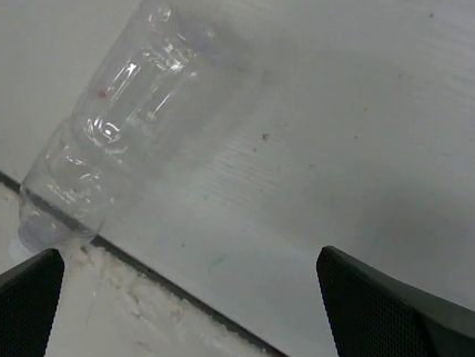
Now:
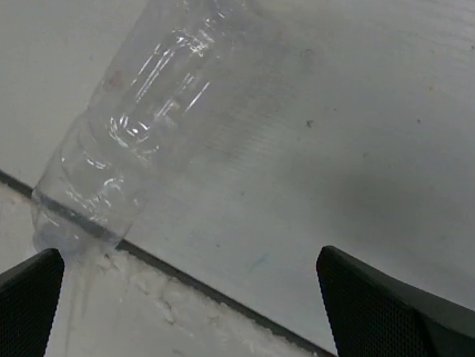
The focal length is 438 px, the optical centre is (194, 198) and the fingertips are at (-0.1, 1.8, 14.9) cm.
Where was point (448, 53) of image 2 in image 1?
[380, 80]
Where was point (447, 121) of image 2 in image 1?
[380, 139]
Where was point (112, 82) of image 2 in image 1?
[98, 93]
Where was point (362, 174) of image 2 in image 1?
[308, 183]
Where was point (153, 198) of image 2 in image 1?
[126, 197]
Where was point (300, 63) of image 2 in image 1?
[257, 84]
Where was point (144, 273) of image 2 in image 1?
[117, 268]
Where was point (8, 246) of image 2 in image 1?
out of view
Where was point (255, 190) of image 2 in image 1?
[217, 195]
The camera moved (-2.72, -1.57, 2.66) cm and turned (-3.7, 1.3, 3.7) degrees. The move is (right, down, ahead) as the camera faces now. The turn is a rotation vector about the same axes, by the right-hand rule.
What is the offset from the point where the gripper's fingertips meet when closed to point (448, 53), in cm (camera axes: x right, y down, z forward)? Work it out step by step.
Match in image 1: (380, 80)
Lens distortion: small
Without the rotation = (380, 80) rotated by (3.7, -1.3, -3.7) degrees = (363, 39)
Shift in x = 363 - 448 = -85 px
Pixels from centre = 363 - 194 = 169 px
Depth = (focal length * move right - pixels from centre * move ahead) / shift = (438 * (-2.72) - 169 * 2.66) / (-85) = (-1191.36 - 449.54) / (-85) = -1640.9 / (-85) = 19.3 cm
Right of the camera: about 11.4 cm
Down from the camera: about -6.4 cm
Offset = (right, down, depth) - fingertips = (11.4, -6.4, 19.3) - (-0.1, 1.8, 14.9) = (11.5, -8.2, 4.4) cm
Between the fingers? no
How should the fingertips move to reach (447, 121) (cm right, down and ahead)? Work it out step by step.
Match in image 1: (380, 139)
Lens distortion: small
Without the rotation = (380, 139) rotated by (3.7, -1.3, -3.7) degrees = (365, 99)
Shift in x = 365 - 447 = -82 px
Pixels from centre = 365 - 194 = 171 px
Depth = (focal length * move right - pixels from centre * move ahead) / shift = (438 * (-2.72) - 171 * 2.66) / (-82) = (-1191.36 - 454.86) / (-82) = -1646.22 / (-82) = 20.1 cm
Right of the camera = (x - centre x) * depth / focal length = (447 - 194) * 20.1 / 438 = 11.6 cm
Down from the camera = (y - centre y) * depth / focal length = (121 - 198) * 20.1 / 438 = -3.5 cm
Offset = (right, down, depth) - fingertips = (11.6, -3.5, 20.1) - (-0.1, 1.8, 14.9) = (11.7, -5.3, 5.2) cm
Between the fingers? no
